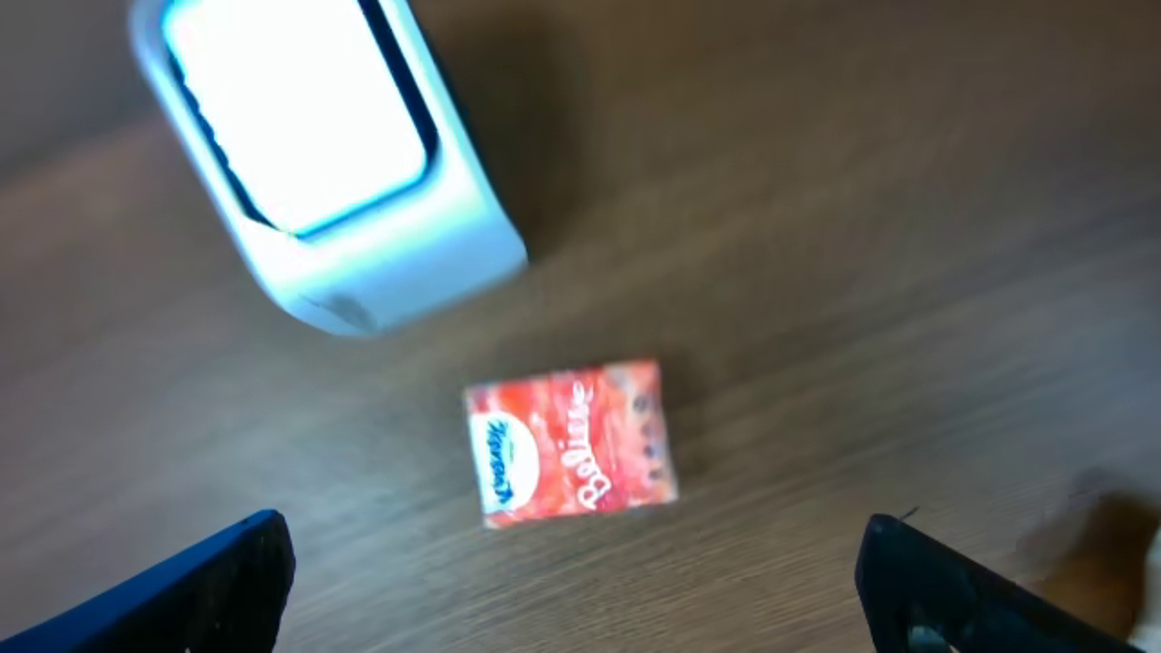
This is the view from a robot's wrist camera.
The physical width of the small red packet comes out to 7.1 centimeters.
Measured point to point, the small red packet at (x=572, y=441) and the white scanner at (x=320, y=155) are 13.0 centimeters apart.
